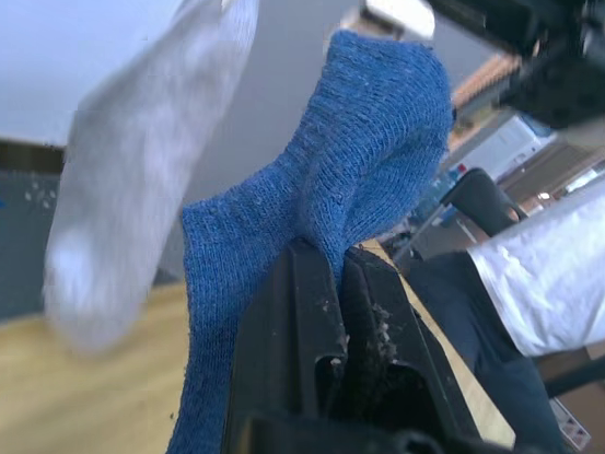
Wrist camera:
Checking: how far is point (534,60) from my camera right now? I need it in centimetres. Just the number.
15.4
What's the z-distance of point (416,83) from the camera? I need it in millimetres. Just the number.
102
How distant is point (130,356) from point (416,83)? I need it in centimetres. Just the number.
22.6
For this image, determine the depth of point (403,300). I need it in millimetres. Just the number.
75
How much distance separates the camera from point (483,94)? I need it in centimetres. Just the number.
16.7
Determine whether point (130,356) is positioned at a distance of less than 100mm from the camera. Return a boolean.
False
